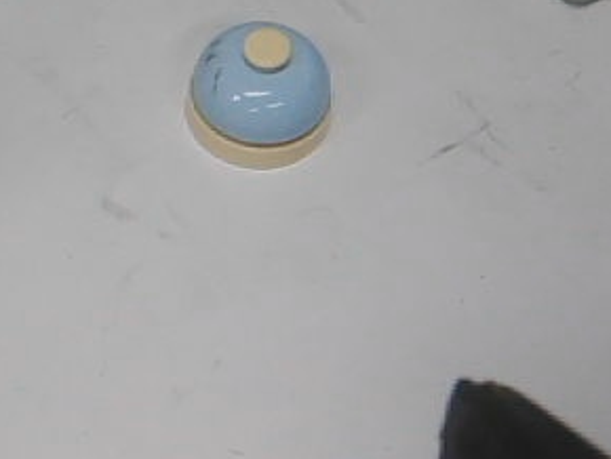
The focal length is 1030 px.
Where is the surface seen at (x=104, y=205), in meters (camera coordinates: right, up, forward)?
(-0.082, 0.010, 0.418)

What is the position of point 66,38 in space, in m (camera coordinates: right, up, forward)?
(-0.108, 0.087, 0.460)

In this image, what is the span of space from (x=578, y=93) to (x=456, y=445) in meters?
0.40

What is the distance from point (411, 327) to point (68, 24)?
8.13 inches

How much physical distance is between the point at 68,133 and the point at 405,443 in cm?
18.7

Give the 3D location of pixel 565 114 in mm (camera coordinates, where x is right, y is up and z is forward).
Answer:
(114, 51, 479)

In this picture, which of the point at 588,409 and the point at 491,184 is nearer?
the point at 588,409

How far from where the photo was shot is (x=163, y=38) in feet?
1.54

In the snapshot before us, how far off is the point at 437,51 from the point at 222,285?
0.528 feet

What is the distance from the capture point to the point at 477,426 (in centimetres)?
10.7

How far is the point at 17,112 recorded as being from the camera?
1.428ft

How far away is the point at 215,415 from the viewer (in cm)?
37.9

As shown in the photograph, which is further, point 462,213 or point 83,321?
point 462,213

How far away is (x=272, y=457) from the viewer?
375 mm

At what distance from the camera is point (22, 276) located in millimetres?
395

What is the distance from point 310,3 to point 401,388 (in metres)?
0.20

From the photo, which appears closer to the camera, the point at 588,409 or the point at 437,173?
the point at 588,409

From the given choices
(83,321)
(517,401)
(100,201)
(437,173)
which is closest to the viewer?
(517,401)

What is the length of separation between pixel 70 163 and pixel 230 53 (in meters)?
0.08

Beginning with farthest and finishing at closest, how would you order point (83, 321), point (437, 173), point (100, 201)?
point (437, 173), point (100, 201), point (83, 321)

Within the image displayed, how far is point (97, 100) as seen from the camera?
1.463 feet

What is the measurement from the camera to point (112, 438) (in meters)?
0.37

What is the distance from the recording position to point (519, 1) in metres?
0.51
